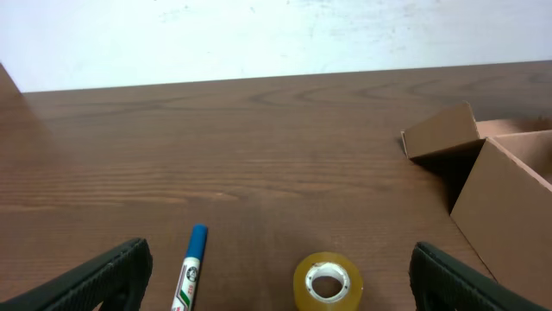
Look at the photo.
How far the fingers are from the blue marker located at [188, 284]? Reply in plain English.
From the fingertips, the distance to the blue marker located at [188, 284] comes to 17.6 cm.

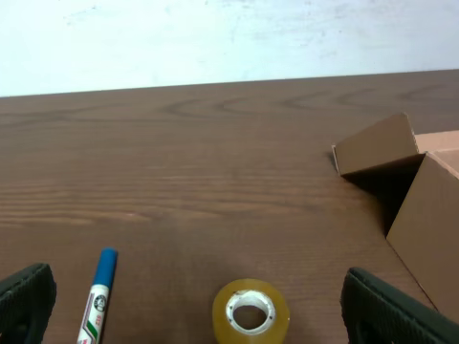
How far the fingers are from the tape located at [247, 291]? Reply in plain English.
From the fingertips, the distance to the tape located at [247, 291] comes to 16.0 cm.

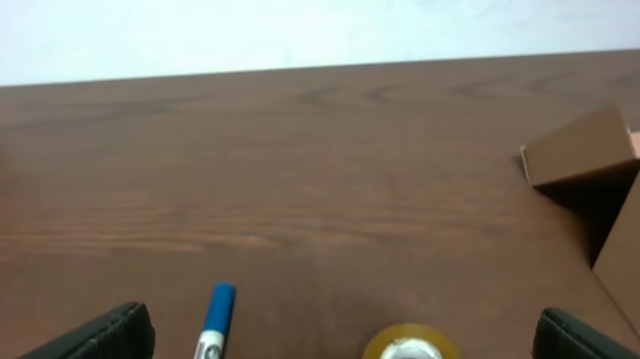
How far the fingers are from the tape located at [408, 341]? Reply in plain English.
From the fingertips, the distance to the tape located at [408, 341] comes to 16.0 cm.

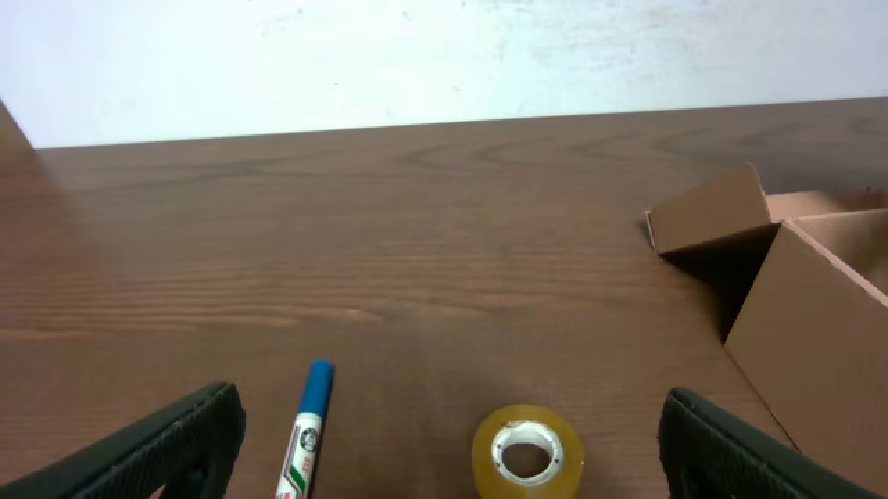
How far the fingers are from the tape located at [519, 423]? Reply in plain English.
From the fingertips, the distance to the tape located at [519, 423] comes to 16.0 cm.

